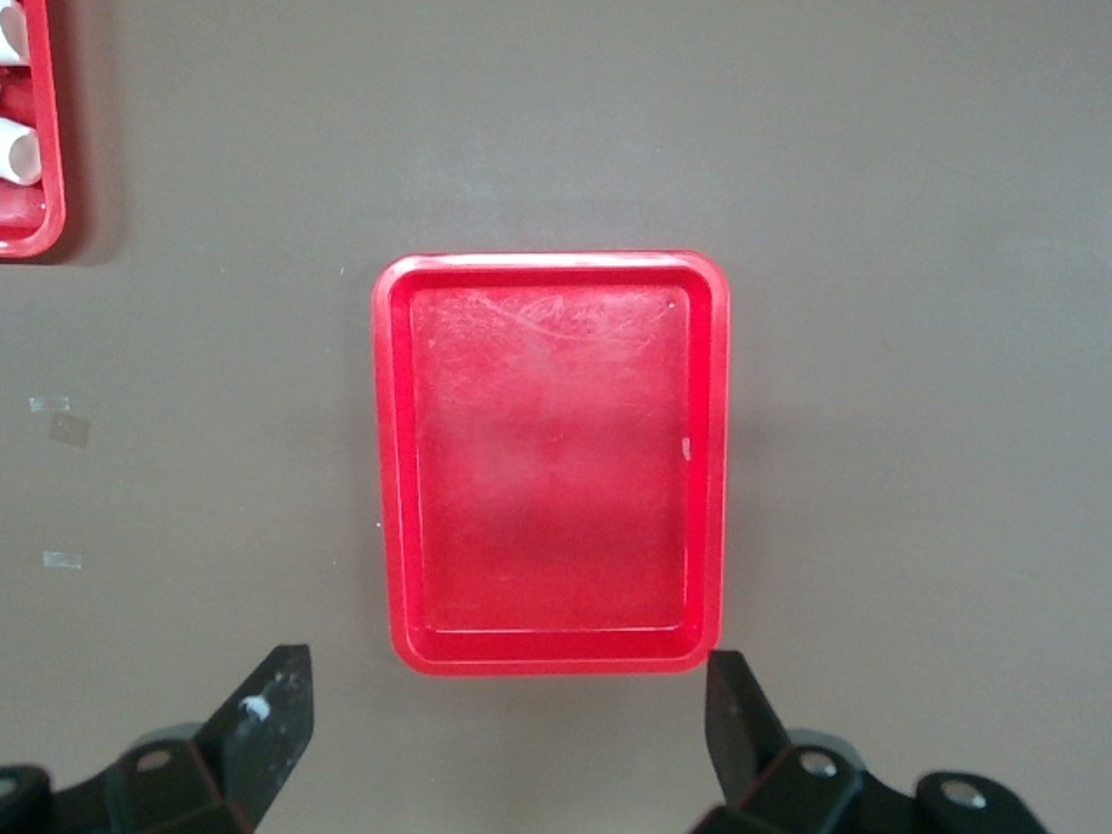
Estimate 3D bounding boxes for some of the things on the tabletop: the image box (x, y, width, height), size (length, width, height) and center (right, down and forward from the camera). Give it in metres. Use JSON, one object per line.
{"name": "red plastic tray", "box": [372, 252, 356, 422], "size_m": [0.331, 0.266, 0.028], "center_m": [-0.001, 0.040, 0.535]}

